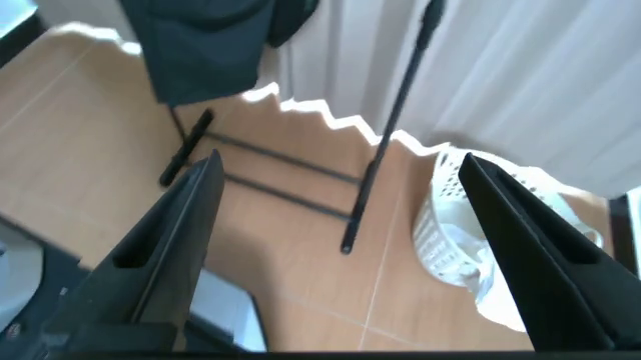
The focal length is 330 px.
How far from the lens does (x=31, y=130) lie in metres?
1.36

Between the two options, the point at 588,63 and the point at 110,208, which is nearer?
the point at 588,63

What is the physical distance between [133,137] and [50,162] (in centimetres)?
32.2

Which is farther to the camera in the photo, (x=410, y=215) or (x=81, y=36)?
(x=81, y=36)

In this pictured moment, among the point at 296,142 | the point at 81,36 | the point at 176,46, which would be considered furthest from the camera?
the point at 81,36

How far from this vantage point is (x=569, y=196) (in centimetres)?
135.1

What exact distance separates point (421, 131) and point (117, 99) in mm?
1377

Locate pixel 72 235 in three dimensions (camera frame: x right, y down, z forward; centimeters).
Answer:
(-88.7, 19.4, 115.0)

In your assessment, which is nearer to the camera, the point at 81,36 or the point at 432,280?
the point at 432,280

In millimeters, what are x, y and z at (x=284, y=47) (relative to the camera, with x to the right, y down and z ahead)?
(-125, -487, 1173)

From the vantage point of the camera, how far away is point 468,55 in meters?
1.02

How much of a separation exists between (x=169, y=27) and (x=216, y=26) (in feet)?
0.30

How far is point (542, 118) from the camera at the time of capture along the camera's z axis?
112.1 centimetres

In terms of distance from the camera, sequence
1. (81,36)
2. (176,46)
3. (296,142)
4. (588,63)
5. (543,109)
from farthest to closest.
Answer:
(81,36) → (296,142) → (543,109) → (588,63) → (176,46)

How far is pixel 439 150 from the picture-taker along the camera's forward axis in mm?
1442

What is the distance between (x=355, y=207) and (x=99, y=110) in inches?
47.73

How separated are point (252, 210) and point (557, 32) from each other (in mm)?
1108

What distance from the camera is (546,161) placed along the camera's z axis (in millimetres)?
1284

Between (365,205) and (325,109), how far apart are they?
1.698 feet

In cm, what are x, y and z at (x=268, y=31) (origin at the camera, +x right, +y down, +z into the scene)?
(-11.8, -35.2, 75.6)

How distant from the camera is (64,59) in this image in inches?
61.98

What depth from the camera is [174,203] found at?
106 mm

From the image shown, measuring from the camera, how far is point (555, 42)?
89.0cm
